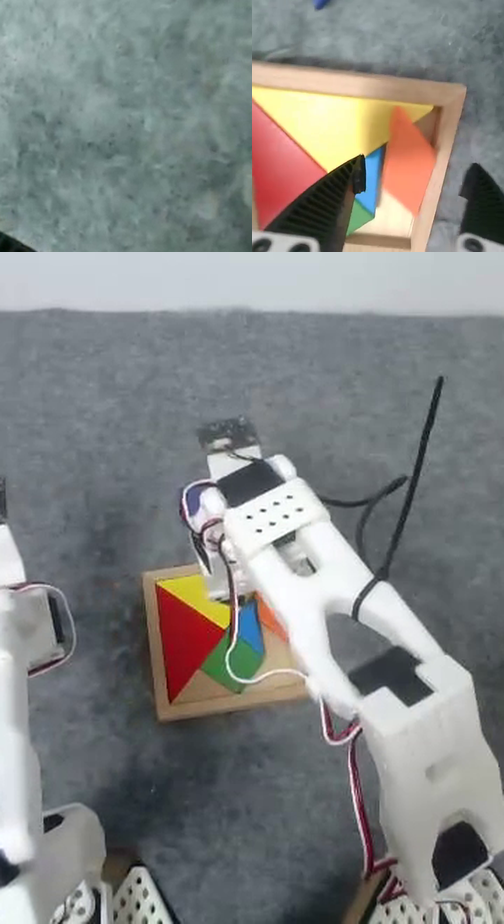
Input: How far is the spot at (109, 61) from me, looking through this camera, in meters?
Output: Depth: 0.132 m.
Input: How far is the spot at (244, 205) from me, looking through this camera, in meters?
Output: Depth: 0.145 m.
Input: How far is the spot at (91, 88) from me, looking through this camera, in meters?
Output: Depth: 0.131 m.
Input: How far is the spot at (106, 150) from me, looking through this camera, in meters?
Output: Depth: 0.134 m.
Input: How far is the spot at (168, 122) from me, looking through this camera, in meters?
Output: Depth: 0.138 m.
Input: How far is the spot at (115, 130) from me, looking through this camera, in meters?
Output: Depth: 0.134 m.
